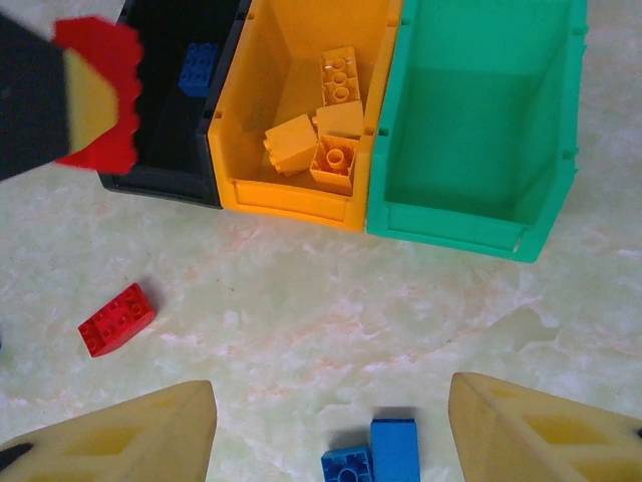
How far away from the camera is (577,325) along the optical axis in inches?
10.98

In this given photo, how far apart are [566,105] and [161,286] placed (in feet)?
1.118

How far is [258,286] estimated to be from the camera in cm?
33.2

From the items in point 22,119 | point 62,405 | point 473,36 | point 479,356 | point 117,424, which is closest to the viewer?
point 117,424

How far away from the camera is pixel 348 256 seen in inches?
12.76

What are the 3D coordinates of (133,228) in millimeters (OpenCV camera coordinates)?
(-181, -13, 371)

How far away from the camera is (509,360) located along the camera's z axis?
0.282 meters

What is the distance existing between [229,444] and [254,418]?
2.8 centimetres

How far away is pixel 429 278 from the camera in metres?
0.307

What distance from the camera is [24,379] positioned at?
0.353m

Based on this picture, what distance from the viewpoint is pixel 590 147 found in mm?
309

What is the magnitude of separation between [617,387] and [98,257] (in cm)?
43.8

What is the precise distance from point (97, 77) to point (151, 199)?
24.8 centimetres

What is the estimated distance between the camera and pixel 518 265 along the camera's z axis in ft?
0.974

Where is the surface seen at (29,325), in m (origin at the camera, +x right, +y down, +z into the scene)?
(-0.279, 0.080, 0.366)

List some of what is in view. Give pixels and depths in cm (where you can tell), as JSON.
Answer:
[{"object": "orange bin", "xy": [301, 196], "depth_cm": 29.7}, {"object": "green bin", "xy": [482, 216]}]

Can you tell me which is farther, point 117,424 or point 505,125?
point 505,125

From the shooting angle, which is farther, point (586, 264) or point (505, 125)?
point (505, 125)
